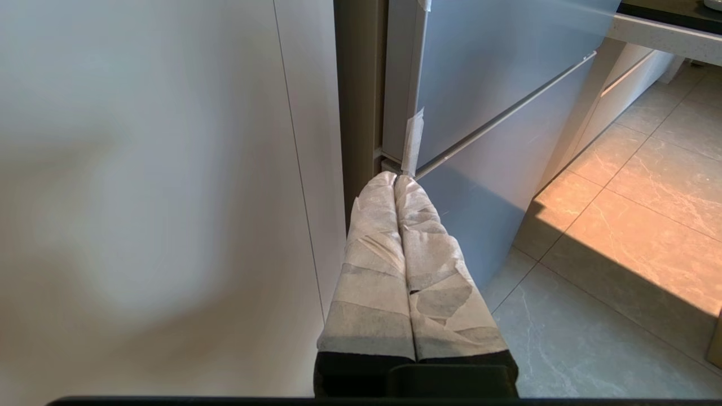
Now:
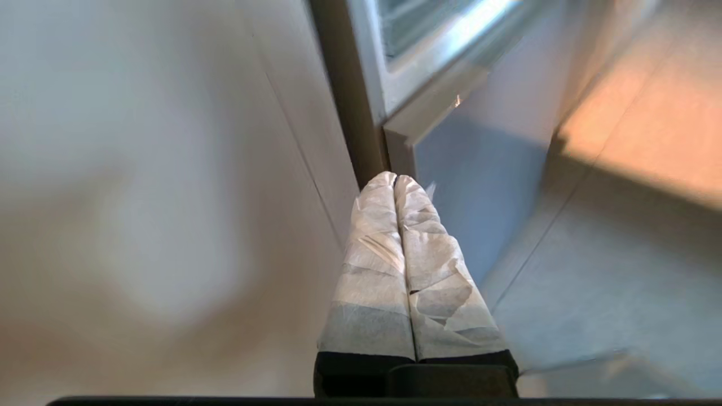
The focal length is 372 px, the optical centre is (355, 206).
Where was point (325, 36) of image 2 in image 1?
[341, 71]
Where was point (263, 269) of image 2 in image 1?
[236, 281]
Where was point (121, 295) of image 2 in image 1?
[91, 283]
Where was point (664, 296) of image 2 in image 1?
[612, 373]
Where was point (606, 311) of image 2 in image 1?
[557, 379]
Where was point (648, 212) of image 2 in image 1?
[607, 289]
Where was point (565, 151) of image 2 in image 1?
[539, 217]
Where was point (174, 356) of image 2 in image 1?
[127, 356]
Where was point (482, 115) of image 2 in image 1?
[471, 171]
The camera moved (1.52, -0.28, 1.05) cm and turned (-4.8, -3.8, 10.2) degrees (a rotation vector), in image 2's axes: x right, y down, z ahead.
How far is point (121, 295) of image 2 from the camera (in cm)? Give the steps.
Match in image 1: (91, 283)
Lens distortion: small
Corrected for the turn = (91, 283) rotated by (4.8, 3.8, -10.2) degrees = (144, 289)
Disparity in x = 144 - 121 = 23 px
Pixels from centre = 144 - 355 = -211 px
Depth = (focal length × move right - pixels from centre × move ahead) / disparity = (372 × 1.52 - (-211) × 1.05) / 23 = (565.44 - (-221.55)) / 23 = 786.99 / 23 = 34.2 cm
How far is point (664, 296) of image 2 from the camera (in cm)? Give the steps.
Match in image 1: (612, 373)
Lens distortion: small
Corrected for the turn = (612, 373) rotated by (4.8, 3.8, -10.2) degrees = (666, 294)
Disparity in x = 666 - 664 = 2 px, too small to triangulate
Depth by eye ≈ 102.5 cm
